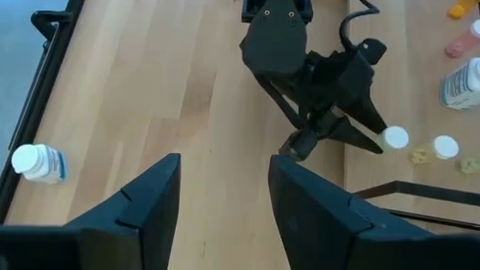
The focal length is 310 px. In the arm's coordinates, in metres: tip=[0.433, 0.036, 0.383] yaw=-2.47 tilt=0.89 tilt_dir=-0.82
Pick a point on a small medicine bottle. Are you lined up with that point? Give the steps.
Small medicine bottle: at (441, 149)
Where the gripper would land, going straight down: (231, 264)
Error right in the image ≈ 0.254 m
Error up in the image ≈ 0.109 m
Image right, in the arm's axes = (cos(yaw), sin(yaw)) = (cos(-2.47), sin(-2.47)) = (-0.783, -0.622)
Image up, in the arm's axes = (-sin(yaw), cos(yaw)) = (0.622, -0.783)
Move = error right × image right + error up × image up = 0.254 × (-0.783, -0.622) + 0.109 × (0.622, -0.783) = (-0.131, -0.243) m
New position = tip + move = (0.433, 0.036) + (-0.131, -0.243) = (0.302, -0.207) m
Length of the move = √((-0.131)² + (-0.243)²) = 0.276 m
Lined up (within 0.02 m)? 0.276 ≥ 0.02, so no
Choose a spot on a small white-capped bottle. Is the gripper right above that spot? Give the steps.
Small white-capped bottle: at (38, 161)
Where the gripper would land, going straight down: (231, 264)
Error right in the image ≈ -0.260 m
Error up in the image ≈ 0.123 m
Image right, in the arm's axes = (cos(yaw), sin(yaw)) = (cos(-2.47), sin(-2.47)) = (-0.783, -0.622)
Image up, in the arm's axes = (-sin(yaw), cos(yaw)) = (0.622, -0.783)
Move = error right × image right + error up × image up = -0.260 × (-0.783, -0.622) + 0.123 × (0.622, -0.783) = (0.280, 0.065) m
New position = tip + move = (0.433, 0.036) + (0.280, 0.065) = (0.713, 0.101) m
Length of the move = √(0.280² + 0.065²) = 0.287 m
Lined up (within 0.02 m)? 0.287 ≥ 0.02, so no
